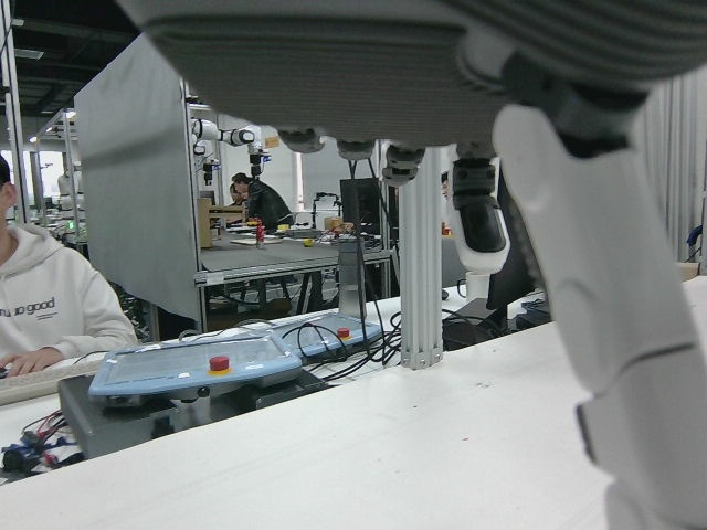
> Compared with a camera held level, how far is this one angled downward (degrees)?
about 9 degrees
